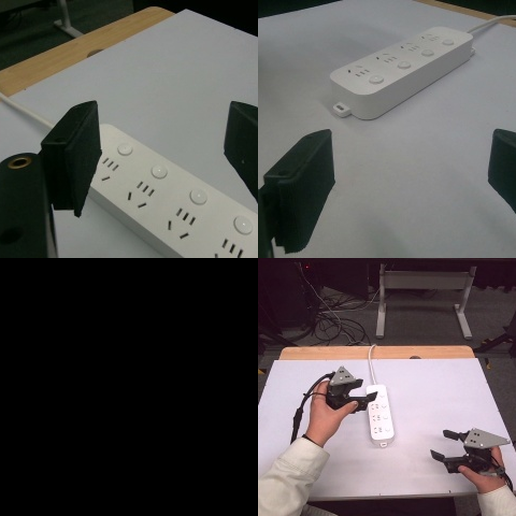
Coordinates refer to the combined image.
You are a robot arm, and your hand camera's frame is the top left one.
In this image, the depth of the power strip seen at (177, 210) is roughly 20 cm.
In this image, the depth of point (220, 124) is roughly 30 cm.
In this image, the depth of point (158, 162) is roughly 23 cm.
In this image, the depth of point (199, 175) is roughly 25 cm.
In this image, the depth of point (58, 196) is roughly 8 cm.
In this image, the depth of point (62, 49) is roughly 45 cm.
